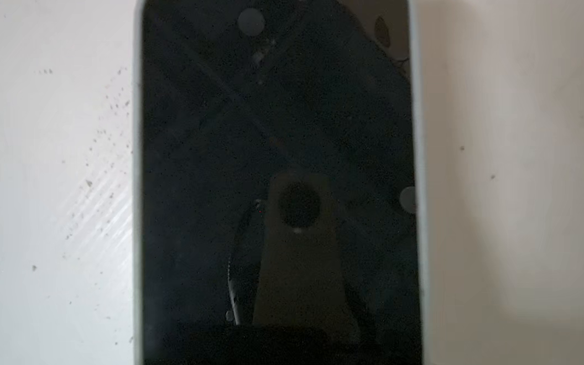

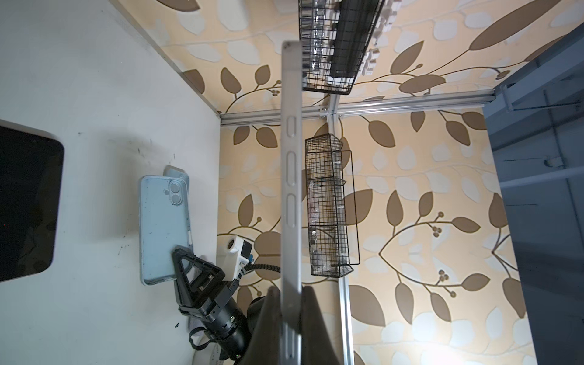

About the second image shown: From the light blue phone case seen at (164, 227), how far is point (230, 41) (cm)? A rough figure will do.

They're about 40 cm apart.

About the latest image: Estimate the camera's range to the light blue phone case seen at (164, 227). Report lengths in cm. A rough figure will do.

I'd estimate 33 cm.

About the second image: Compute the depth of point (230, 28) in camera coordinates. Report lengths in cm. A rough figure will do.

Point (230, 28) sits about 43 cm away.

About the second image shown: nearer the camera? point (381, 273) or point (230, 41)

Point (230, 41), by the look of it.

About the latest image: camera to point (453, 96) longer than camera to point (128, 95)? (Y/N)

Y

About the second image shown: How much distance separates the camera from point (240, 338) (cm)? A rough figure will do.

Its depth is about 34 cm.

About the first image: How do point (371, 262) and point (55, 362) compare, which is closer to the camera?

It looks like point (371, 262) is nearer.

